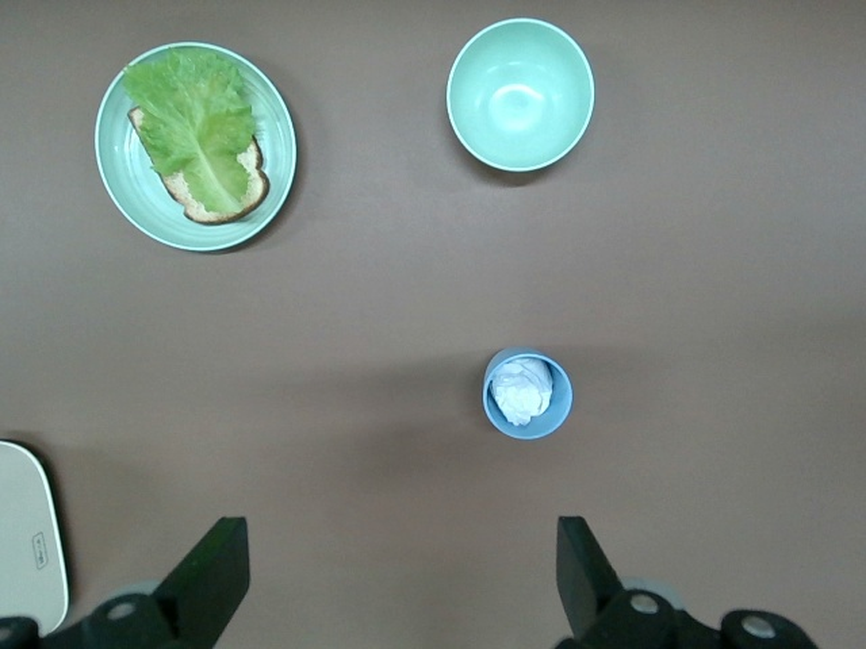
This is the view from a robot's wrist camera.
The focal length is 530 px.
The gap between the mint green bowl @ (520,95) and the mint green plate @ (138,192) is 6.0 inches.
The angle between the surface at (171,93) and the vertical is 86°.
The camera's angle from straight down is 7°.
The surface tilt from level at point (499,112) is 4°.
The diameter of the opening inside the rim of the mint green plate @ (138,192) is 7.2 inches.
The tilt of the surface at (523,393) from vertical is 86°.
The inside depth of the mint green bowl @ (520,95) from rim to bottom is 1.5 inches.
